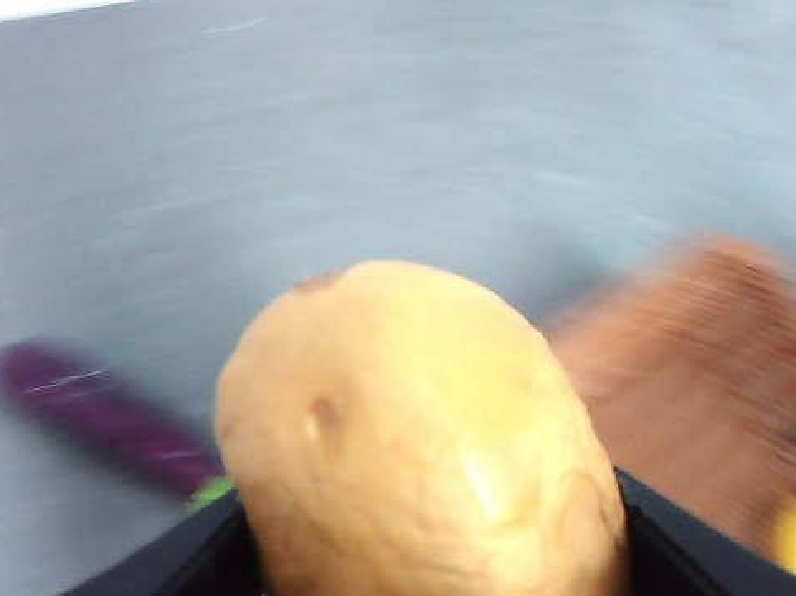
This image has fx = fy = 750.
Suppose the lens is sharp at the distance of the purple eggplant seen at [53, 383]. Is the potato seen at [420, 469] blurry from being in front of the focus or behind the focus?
In front of the focus
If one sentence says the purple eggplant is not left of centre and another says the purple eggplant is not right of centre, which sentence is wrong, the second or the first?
The first
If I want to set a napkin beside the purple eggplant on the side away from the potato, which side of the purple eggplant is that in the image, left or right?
Left
